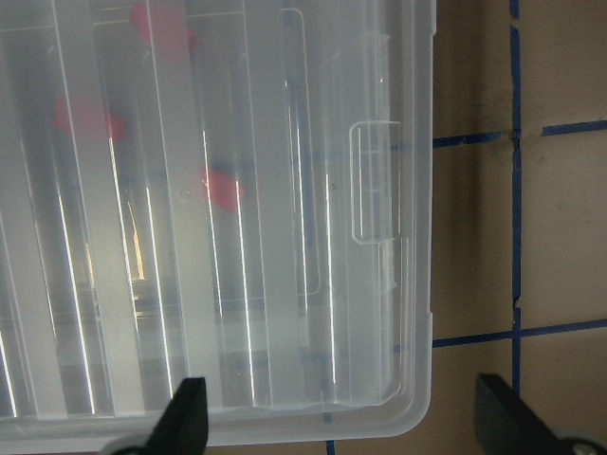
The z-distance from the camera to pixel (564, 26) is 46.2cm.
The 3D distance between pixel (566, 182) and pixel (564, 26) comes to 16.8cm.
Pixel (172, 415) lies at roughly 12.0cm from the camera.
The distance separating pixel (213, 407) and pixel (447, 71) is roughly 41.1cm.
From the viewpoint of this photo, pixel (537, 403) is 55.5cm away.
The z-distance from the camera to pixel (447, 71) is 46.7cm.
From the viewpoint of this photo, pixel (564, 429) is 56.0cm away.
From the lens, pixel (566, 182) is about 49.7cm away.
